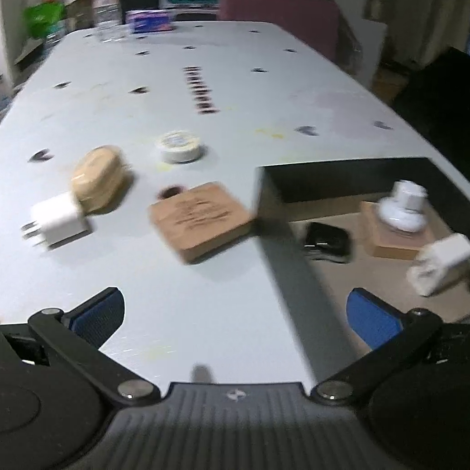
The width of the wooden coaster at (200, 222) is 77 mm.
The width across the round tin at (178, 147) works out to 51 mm.
Between the round tin at (178, 147) and the wooden coaster at (200, 222), the one that comes first in depth is the wooden coaster.
